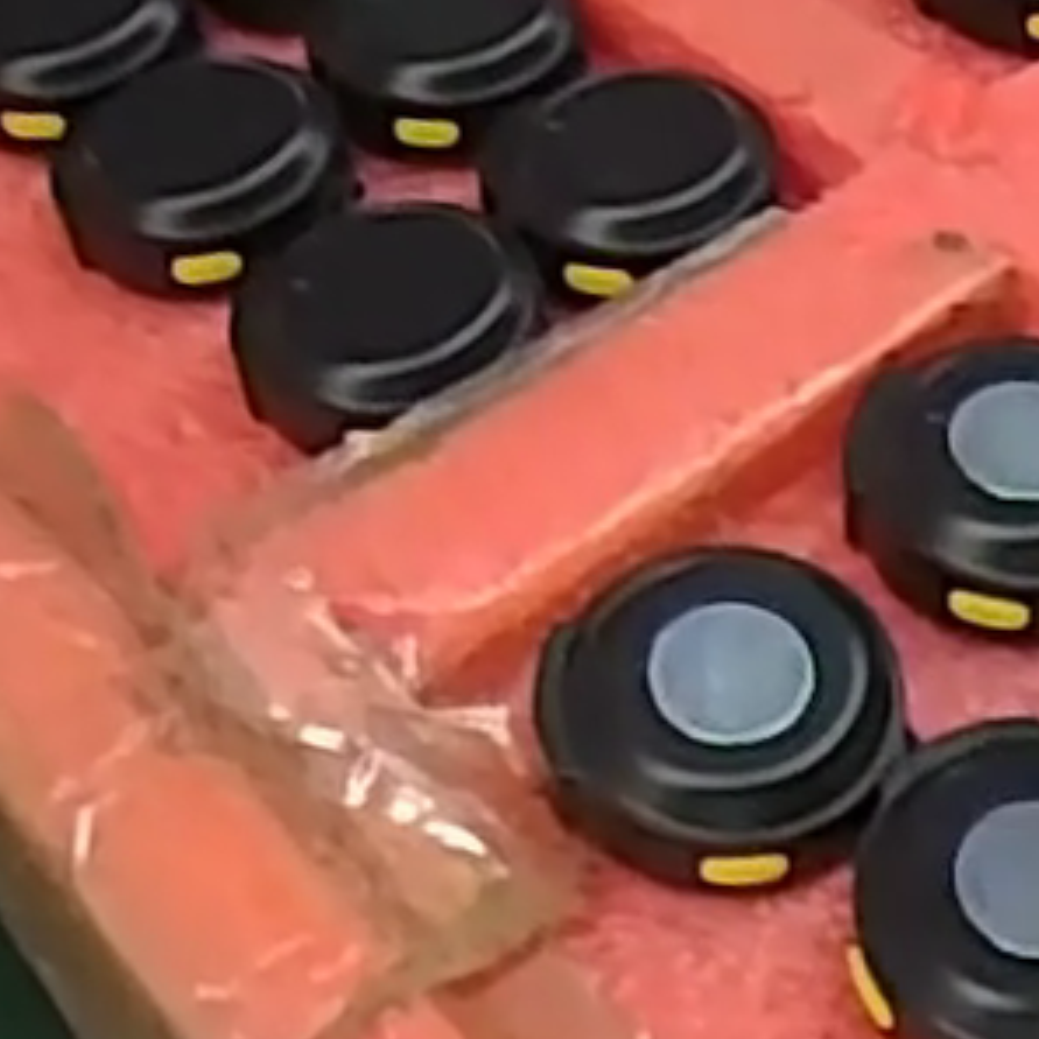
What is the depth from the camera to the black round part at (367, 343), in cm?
24.2
